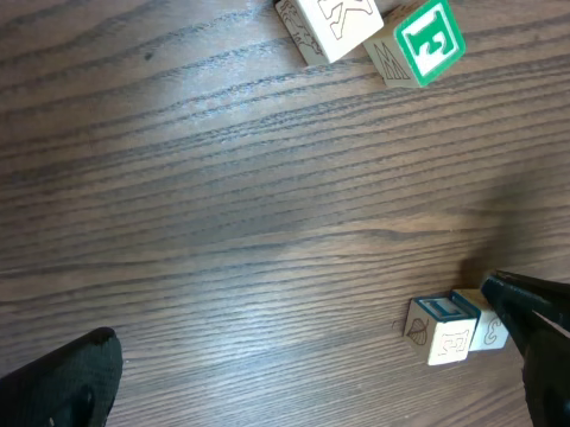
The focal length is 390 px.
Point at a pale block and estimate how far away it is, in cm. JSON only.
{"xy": [491, 333], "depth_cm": 24.6}
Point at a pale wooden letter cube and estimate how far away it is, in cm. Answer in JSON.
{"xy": [441, 324], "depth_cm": 22.7}
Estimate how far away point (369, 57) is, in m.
0.19
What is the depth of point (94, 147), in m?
0.16
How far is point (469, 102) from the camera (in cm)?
22.3
